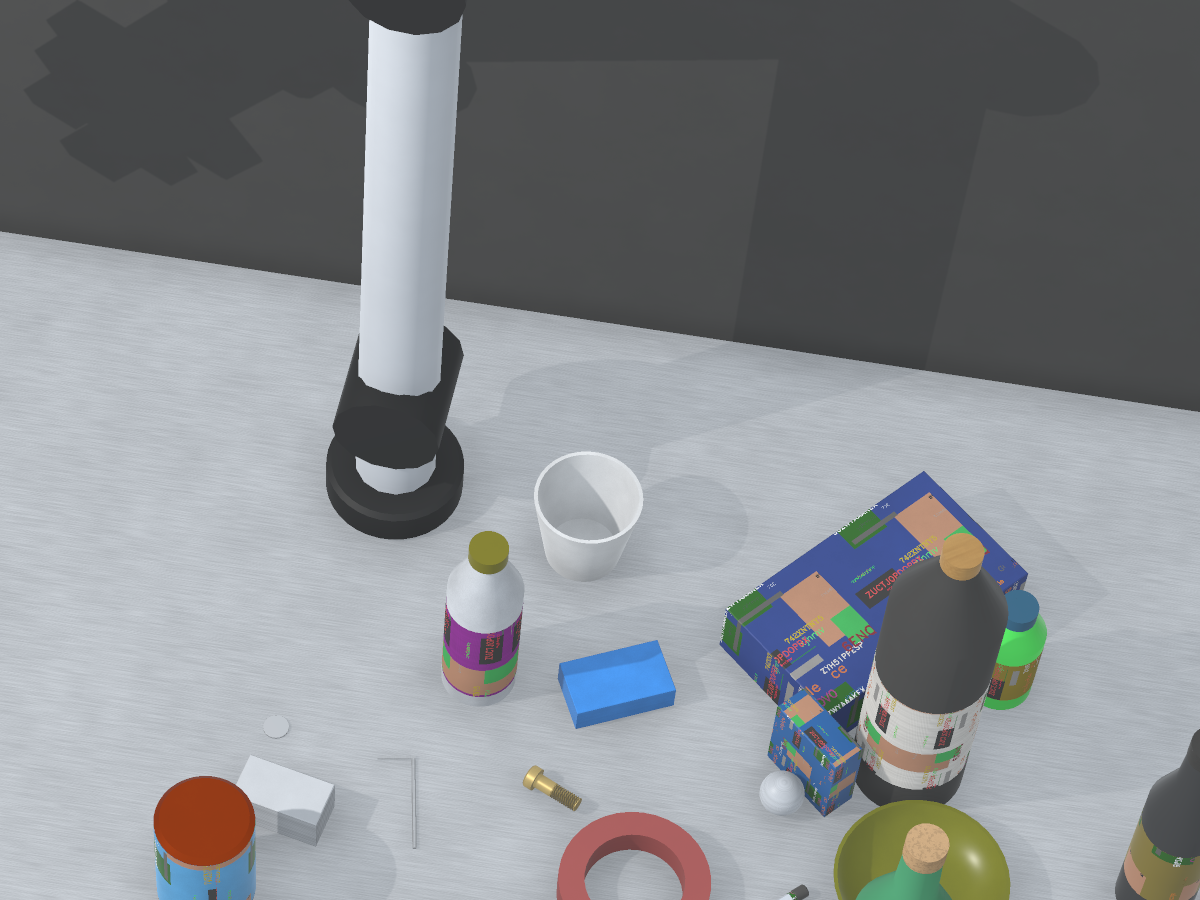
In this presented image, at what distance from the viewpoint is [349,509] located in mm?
3198

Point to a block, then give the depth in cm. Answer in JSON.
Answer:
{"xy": [287, 799], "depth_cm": 304.1}

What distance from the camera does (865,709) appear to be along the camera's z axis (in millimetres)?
3052

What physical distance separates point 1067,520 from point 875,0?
20.48 inches

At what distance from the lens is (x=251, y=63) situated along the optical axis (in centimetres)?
312.9

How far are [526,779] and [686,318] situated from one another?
1.479ft

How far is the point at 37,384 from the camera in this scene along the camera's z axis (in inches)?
128.96

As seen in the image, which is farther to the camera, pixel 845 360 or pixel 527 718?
pixel 845 360

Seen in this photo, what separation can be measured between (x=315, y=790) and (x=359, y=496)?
0.27 metres

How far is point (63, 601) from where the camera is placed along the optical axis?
3164 millimetres

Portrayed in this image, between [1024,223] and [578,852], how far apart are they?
604 millimetres

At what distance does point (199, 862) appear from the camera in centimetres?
292.6

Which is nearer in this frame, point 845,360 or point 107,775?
point 107,775

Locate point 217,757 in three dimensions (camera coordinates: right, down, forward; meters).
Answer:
(-0.293, 0.235, 3.097)

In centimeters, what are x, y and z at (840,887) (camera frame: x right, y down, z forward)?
(18.1, 32.9, 304.3)

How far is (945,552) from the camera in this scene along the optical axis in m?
2.87

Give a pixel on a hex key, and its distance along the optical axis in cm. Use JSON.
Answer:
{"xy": [413, 791], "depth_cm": 308.8}

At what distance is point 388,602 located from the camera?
10.445ft
